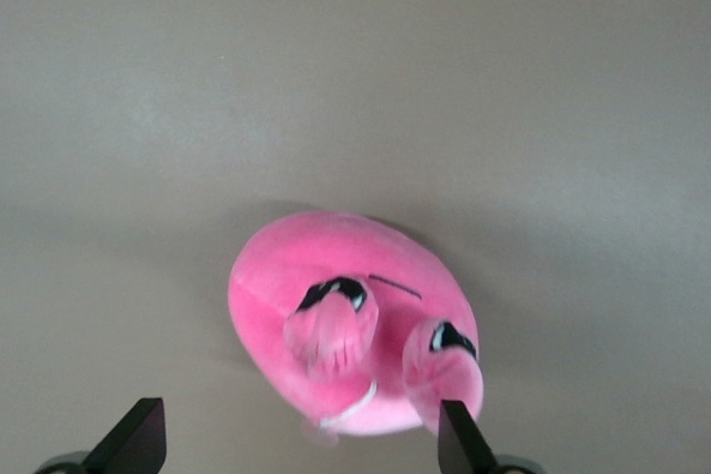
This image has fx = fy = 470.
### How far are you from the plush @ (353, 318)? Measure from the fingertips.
72 mm.

